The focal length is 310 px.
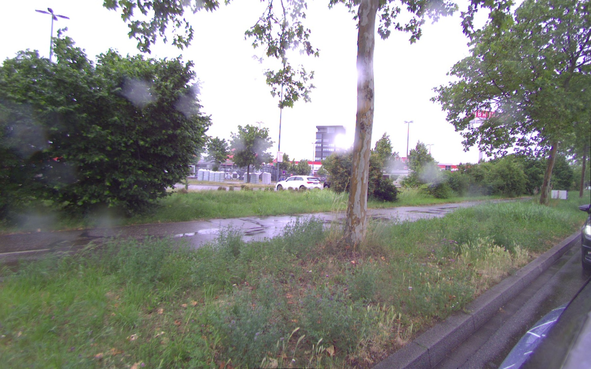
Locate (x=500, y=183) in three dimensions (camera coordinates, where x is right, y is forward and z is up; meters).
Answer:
(21.28, 31.17, -0.25)

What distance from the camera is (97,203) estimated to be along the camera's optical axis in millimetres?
8675

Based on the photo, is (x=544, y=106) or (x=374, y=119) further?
(x=544, y=106)

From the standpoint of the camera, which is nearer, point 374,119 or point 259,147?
point 374,119

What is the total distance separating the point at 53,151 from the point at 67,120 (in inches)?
34.1

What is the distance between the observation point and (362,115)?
4963mm

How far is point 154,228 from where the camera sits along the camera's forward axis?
782 cm

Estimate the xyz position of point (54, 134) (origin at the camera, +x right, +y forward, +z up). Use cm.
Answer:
(-627, 810, 118)

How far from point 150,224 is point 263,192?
873 cm

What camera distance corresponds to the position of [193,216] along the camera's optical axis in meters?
9.90

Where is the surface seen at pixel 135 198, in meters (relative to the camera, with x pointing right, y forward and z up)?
(-4.64, 9.08, -0.50)

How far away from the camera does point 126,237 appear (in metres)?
6.70

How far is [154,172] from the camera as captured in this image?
8624mm

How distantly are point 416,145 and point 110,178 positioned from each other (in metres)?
36.3

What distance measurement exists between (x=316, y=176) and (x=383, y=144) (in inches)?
458

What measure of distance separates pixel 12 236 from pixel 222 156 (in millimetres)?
51029

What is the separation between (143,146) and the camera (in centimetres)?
829

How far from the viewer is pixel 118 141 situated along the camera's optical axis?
7918mm

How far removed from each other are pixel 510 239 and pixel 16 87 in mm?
11666

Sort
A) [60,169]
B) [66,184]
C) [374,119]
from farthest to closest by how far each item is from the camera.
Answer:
[60,169] → [66,184] → [374,119]

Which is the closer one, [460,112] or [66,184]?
[66,184]

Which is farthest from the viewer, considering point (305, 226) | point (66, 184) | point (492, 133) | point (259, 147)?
point (259, 147)

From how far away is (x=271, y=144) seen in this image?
36.6 metres
